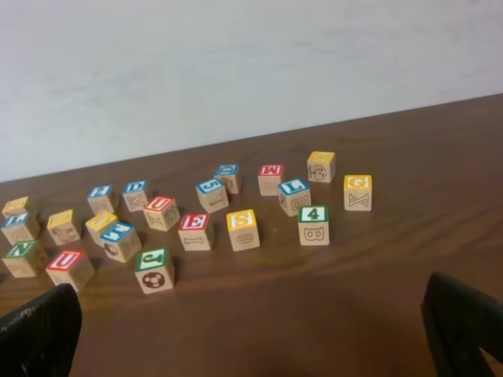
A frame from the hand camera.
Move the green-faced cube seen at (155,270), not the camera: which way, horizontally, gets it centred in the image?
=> right
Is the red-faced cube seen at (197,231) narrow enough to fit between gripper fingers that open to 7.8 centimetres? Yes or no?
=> yes
